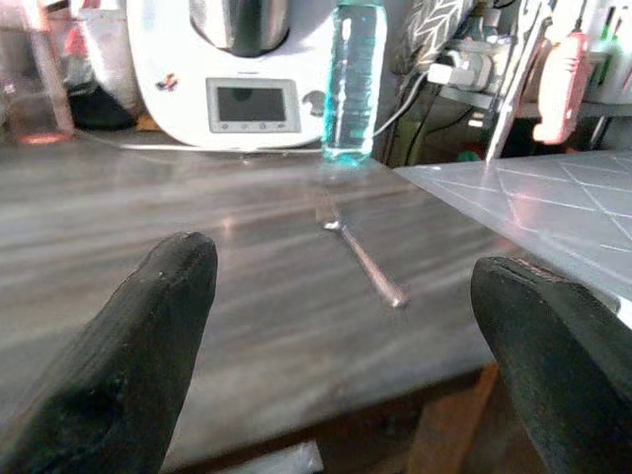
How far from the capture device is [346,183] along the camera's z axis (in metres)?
0.477

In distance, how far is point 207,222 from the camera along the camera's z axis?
359 millimetres

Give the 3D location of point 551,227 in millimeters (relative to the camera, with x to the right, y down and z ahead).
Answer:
(237, -8, 403)

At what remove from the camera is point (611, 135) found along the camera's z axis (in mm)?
891

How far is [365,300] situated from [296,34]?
47.5 cm

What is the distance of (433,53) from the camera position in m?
0.706

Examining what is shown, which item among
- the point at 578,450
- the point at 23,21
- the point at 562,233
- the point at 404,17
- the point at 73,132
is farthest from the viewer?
the point at 404,17

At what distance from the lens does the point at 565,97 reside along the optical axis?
1.748ft

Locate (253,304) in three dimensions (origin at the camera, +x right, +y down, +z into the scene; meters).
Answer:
(-0.043, 0.045, 0.259)

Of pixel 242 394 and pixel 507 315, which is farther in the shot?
pixel 242 394

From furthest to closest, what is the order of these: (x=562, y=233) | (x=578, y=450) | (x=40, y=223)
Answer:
(x=562, y=233) > (x=40, y=223) > (x=578, y=450)

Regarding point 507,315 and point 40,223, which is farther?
point 40,223

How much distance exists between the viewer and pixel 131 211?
0.370m

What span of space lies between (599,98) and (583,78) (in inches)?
7.03

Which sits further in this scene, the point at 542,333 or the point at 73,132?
the point at 73,132

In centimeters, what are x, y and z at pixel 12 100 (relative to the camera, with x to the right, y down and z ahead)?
(-39.7, -17.6, 51.4)

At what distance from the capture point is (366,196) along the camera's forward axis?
44.2 centimetres

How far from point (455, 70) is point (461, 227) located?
38.2 centimetres

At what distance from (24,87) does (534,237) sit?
0.633 meters

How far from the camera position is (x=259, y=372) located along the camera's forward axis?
0.209 m

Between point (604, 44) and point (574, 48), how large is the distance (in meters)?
0.209

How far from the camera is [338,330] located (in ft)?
0.795

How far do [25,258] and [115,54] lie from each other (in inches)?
17.77
